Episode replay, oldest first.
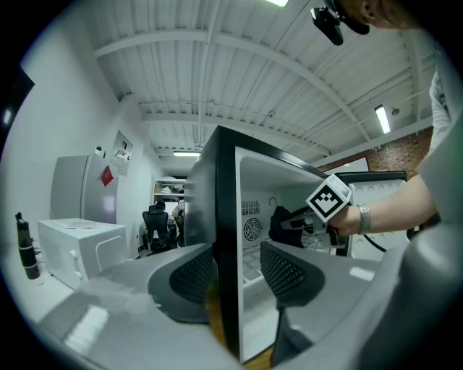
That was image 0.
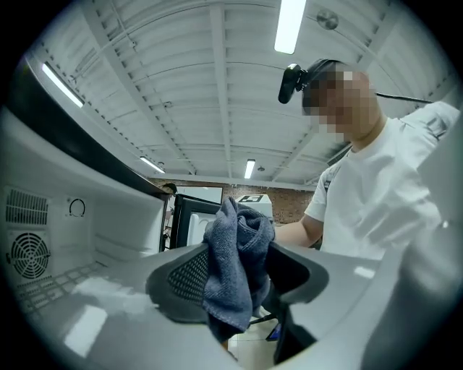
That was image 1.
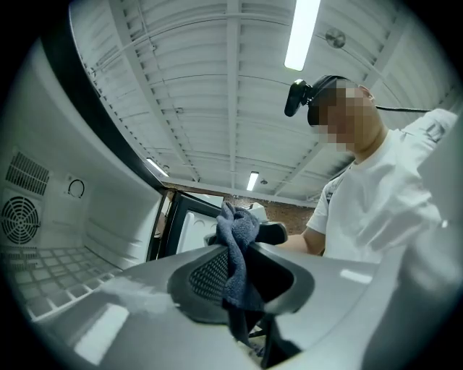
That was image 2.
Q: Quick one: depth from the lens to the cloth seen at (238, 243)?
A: 0.099 metres
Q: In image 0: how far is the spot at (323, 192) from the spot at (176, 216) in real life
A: 1.955 metres
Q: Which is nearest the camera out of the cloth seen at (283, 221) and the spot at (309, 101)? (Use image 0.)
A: the cloth seen at (283, 221)
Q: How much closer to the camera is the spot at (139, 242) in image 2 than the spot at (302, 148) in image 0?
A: 2.922 metres
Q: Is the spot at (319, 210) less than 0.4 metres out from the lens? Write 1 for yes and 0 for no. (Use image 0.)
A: 1
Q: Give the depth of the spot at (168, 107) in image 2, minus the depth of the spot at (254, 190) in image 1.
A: -2.336 metres
